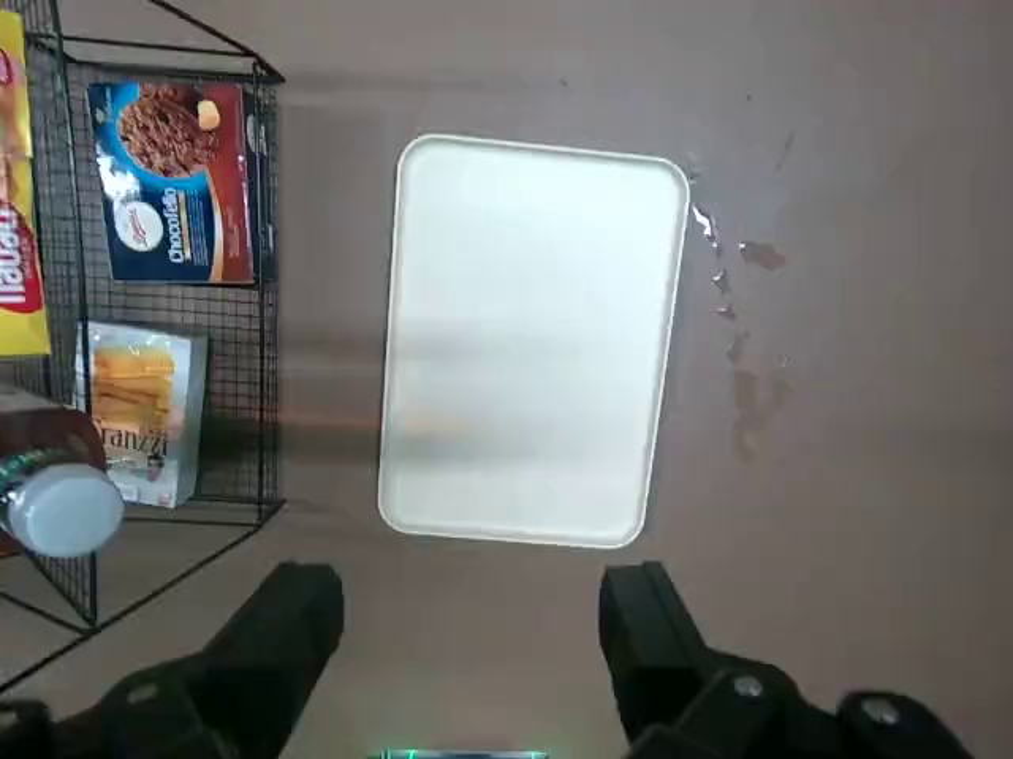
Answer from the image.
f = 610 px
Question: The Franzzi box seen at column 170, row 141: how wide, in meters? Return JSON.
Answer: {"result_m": 0.118}

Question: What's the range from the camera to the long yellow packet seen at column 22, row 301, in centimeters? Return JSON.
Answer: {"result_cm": 36.6}

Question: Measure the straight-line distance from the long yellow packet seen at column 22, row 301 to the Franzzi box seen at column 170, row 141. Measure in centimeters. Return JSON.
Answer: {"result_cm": 19.0}

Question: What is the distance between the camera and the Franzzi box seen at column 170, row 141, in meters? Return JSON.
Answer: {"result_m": 0.486}

